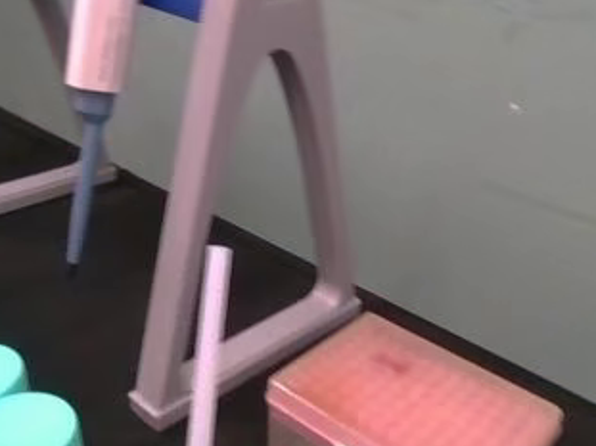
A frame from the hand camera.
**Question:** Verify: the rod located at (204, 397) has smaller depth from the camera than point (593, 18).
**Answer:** yep

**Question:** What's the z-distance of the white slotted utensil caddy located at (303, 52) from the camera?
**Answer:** I can't spot any white slotted utensil caddy.

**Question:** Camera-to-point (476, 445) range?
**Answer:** 13.3 inches

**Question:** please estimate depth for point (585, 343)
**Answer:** 29.2 inches

